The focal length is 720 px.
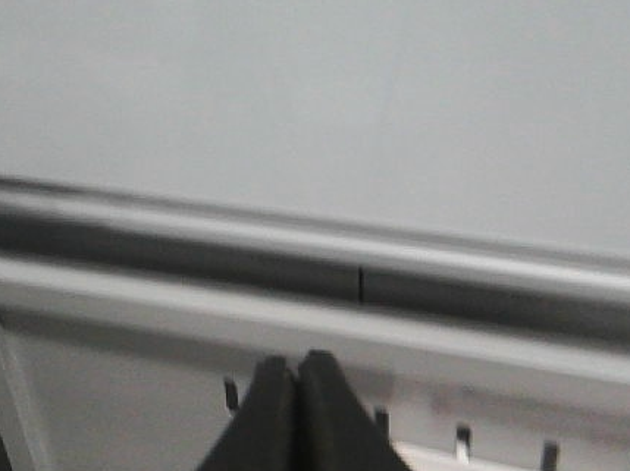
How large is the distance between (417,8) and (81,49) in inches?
5.27

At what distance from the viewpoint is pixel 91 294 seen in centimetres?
35.1

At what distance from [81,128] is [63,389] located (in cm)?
17.7

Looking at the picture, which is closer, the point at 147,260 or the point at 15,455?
the point at 147,260

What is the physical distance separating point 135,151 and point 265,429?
0.770 ft

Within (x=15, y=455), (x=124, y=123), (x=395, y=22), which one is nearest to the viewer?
(x=395, y=22)

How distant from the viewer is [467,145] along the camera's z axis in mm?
265

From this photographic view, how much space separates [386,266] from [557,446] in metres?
0.127

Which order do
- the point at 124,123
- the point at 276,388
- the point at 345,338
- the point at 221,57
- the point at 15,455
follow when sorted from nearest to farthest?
the point at 276,388 < the point at 221,57 < the point at 124,123 < the point at 345,338 < the point at 15,455

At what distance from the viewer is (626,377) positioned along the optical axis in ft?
0.988

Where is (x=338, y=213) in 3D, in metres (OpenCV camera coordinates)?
(0.010, -0.009, 0.296)

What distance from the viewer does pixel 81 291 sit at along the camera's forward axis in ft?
1.157

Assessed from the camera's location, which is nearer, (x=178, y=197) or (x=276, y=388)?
(x=276, y=388)

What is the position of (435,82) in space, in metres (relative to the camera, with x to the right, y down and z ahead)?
(0.043, -0.054, 0.255)

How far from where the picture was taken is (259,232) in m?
0.307

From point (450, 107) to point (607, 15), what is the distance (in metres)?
0.058

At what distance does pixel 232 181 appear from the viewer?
300 mm

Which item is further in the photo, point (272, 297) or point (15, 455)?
point (15, 455)

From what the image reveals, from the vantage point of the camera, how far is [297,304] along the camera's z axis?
1.094ft

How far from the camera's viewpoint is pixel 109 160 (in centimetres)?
31.0

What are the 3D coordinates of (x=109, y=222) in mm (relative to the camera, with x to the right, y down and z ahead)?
(-93, -6, 325)

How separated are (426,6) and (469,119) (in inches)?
1.72

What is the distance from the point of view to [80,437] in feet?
1.418
